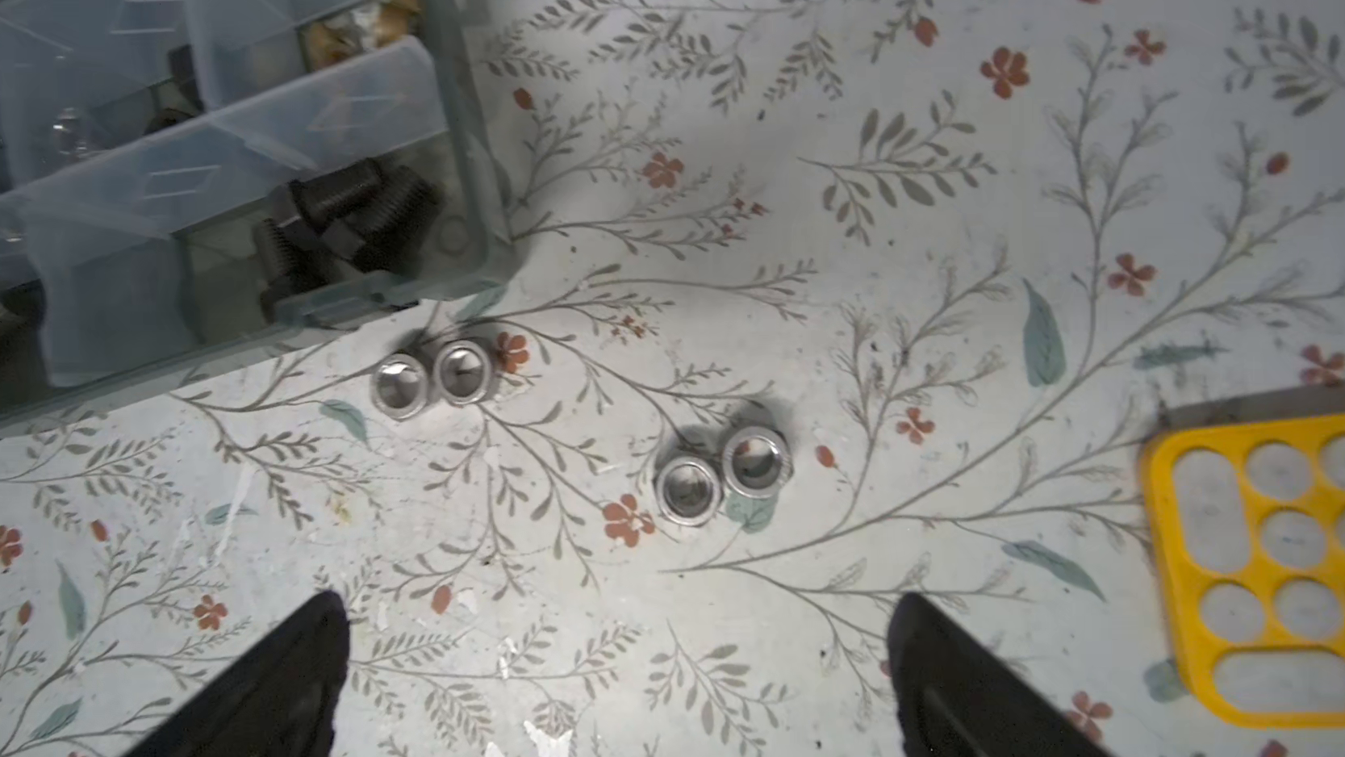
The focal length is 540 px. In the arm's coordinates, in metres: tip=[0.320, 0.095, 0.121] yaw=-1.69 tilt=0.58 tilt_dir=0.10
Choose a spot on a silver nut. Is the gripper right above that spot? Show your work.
Silver nut: at (757, 457)
Where the gripper would land: (652, 492)
Offset right in the image ≈ 0.038 m
Offset up in the image ≈ 0.011 m
Image right, in the arm's axes = (cos(yaw), sin(yaw)) = (cos(-1.69), sin(-1.69)) = (-0.119, -0.993)
Image up, in the arm's axes = (-sin(yaw), cos(yaw)) = (0.993, -0.119)
Move = offset right × image right + offset up × image up = 0.038 × (-0.119, -0.993) + 0.011 × (0.993, -0.119) = (0.006, -0.039) m
Target = tip + move = (0.320, 0.095) + (0.006, -0.039) = (0.326, 0.056) m
Distance to move = √(0.006² + (-0.039)²) = 0.039 m
Lined up (within 0.02 m)? 0.039 ≥ 0.02, so no
